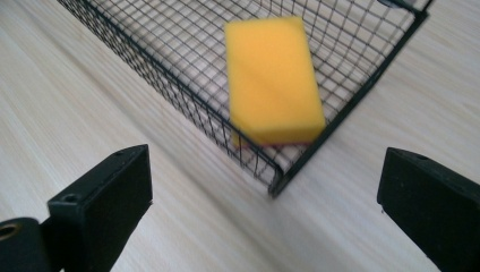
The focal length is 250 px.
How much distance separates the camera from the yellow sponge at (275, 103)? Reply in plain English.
It's roughly 18.5 cm from the lens.
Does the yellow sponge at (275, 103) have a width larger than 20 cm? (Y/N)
N
